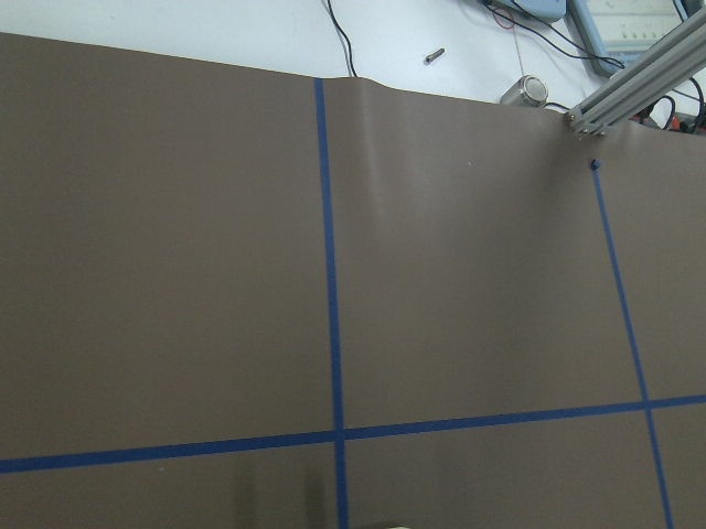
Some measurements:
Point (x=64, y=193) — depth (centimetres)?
Its depth is about 47.7 centimetres.
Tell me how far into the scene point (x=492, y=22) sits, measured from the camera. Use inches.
About 35.6 inches.
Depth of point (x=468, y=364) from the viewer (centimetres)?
Close to 57.0 centimetres.
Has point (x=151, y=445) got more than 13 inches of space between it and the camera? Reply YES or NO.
YES
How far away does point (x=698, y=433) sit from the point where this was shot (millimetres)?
It's about 655 millimetres away.
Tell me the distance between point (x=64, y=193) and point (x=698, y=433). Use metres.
Roughly 0.787 metres.
